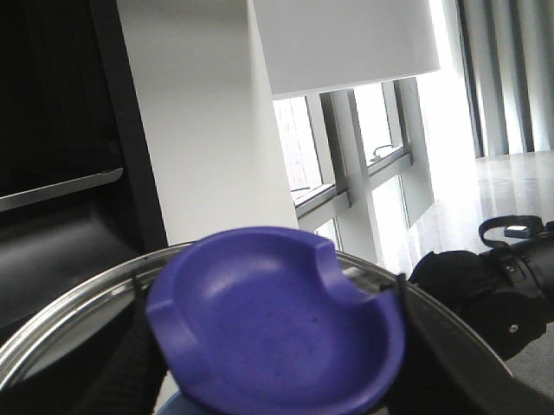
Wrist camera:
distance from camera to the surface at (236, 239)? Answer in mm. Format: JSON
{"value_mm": 111}
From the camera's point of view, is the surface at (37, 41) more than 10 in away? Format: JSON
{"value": true}
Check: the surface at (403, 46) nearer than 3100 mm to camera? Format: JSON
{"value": true}
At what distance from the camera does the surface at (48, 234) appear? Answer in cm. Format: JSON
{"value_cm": 43.6}
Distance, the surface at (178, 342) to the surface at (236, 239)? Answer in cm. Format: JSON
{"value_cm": 3.3}
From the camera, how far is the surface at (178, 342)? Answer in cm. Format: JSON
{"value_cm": 8.4}
